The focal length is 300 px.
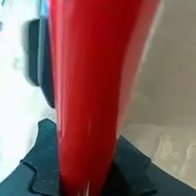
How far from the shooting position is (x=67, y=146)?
67 millimetres

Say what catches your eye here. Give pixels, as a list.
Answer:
- red utility knife [104, 35]

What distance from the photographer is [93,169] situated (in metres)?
0.071

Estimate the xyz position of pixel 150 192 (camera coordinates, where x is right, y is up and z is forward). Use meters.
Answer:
(0.010, -0.019, 0.063)

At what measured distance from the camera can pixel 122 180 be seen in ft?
0.227

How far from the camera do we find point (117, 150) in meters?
0.083

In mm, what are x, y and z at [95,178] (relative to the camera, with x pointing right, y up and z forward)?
(-1, -20, 74)

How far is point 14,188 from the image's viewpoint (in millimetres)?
60

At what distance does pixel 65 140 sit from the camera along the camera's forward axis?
6.7cm

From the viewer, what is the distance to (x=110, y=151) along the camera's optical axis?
70mm

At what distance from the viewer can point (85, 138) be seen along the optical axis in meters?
0.065
